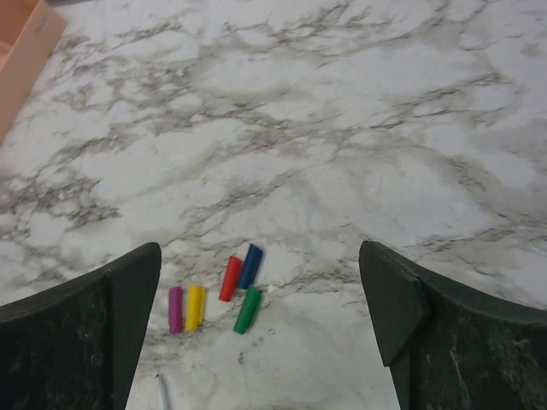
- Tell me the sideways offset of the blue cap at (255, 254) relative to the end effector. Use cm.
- 1 centimeter to the left or so.
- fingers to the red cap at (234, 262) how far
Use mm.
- Around 167 millimeters to the red cap at (234, 262).
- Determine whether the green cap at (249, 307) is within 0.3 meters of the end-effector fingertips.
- Yes.
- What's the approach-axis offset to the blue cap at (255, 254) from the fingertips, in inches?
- Roughly 3 inches.
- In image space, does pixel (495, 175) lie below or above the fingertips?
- Pixel (495, 175) appears above the fingertips in the picture.
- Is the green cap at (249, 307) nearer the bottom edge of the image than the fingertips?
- Yes.
